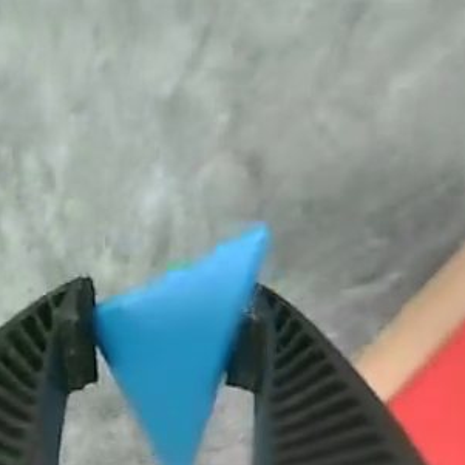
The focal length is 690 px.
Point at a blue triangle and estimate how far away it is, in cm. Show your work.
Location: (175, 352)
Opposite edges: (94, 318), (226, 363)
Apparent span = √((226 − 94)² + (363 − 318)²) = 139 px
True span ≈ 2.4 cm
Distance from the camera = focal length × true span ÷ apparent span = 690 × 2.4 ÷ 139 = 11.9 cm
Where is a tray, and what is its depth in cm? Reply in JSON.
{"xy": [407, 337], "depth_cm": 16.8}
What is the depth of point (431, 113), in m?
0.171
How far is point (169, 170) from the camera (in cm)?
17.8
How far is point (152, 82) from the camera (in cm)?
17.5
